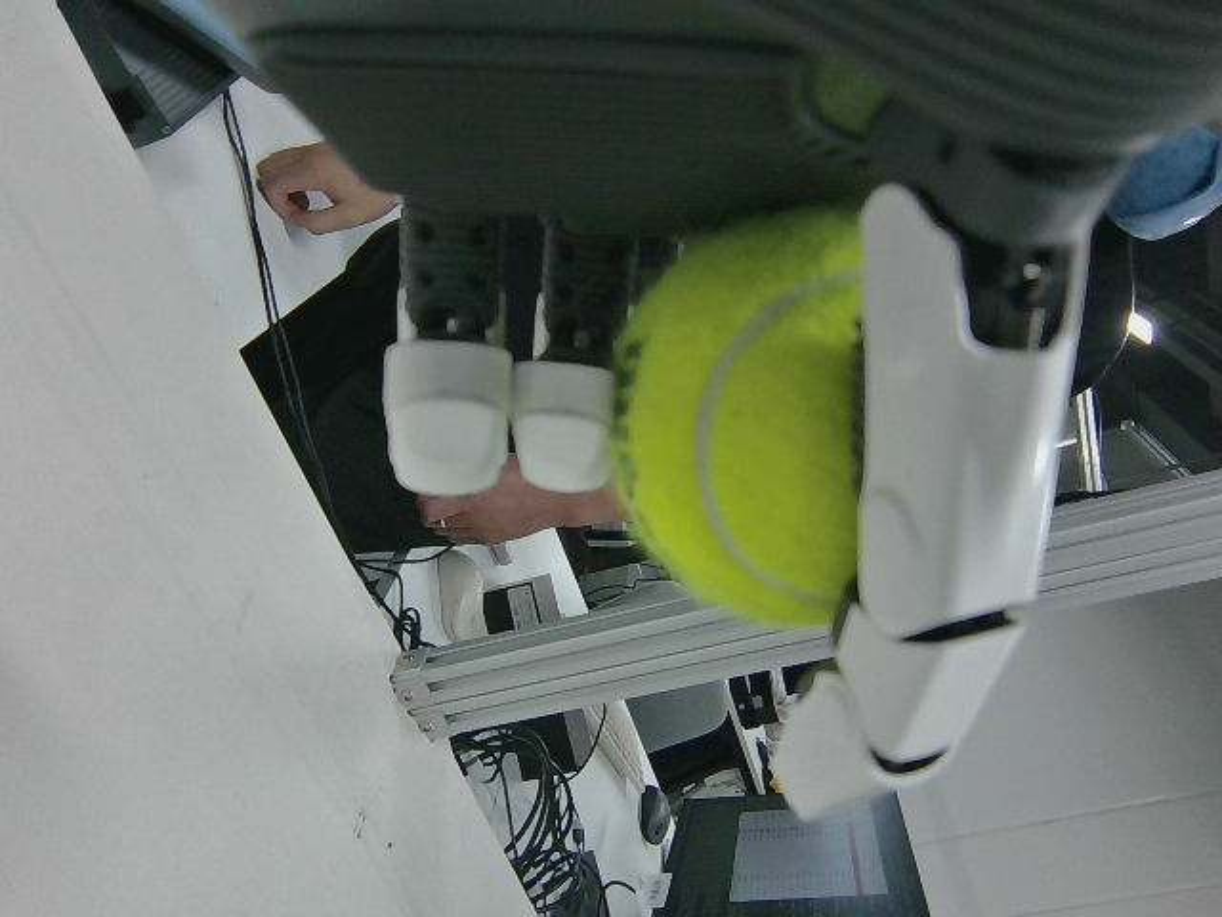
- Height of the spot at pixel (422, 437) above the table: 0.285 m
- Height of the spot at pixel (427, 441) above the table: 0.285 m
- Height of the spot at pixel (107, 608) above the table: 0.000 m
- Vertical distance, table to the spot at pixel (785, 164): 0.344 m
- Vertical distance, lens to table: 0.338 m
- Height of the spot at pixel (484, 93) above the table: 0.318 m
